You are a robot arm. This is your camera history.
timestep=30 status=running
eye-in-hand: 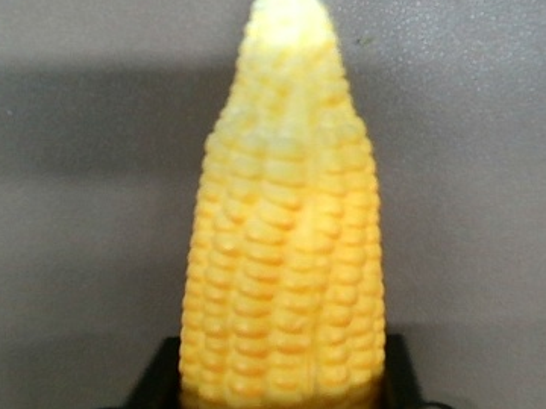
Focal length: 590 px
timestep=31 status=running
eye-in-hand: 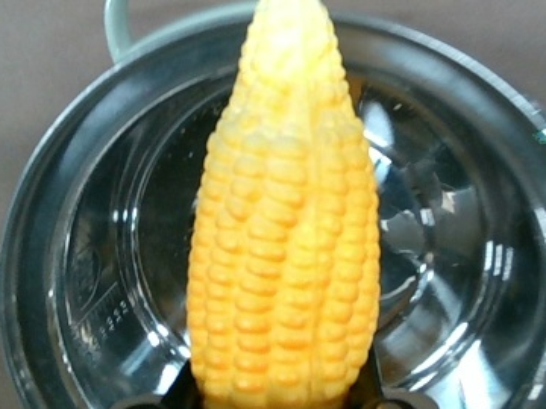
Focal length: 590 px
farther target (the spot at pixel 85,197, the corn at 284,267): spot at pixel 85,197
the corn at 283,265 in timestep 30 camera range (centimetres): 12.6
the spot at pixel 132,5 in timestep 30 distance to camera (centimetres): 13.8
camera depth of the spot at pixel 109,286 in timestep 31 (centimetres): 29.1
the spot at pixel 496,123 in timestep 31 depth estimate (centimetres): 20.3
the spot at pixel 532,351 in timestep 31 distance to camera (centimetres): 24.1
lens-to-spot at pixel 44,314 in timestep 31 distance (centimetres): 25.2
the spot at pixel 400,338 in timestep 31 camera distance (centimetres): 32.2
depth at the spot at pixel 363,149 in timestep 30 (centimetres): 13.1
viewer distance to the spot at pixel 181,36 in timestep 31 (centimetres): 20.0
